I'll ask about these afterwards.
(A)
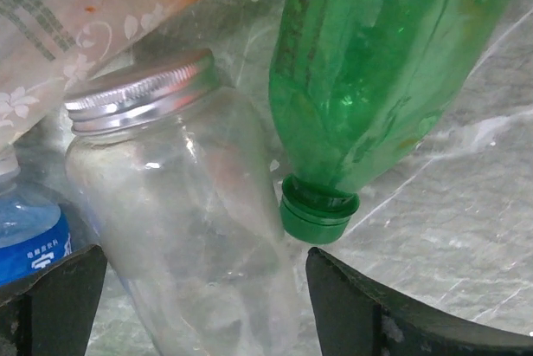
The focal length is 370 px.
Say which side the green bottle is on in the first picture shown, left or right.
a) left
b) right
b)
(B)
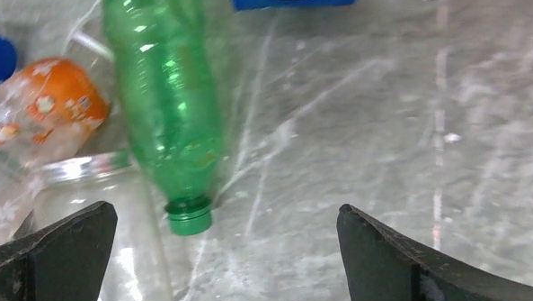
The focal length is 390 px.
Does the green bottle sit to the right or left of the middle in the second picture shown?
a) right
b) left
b)
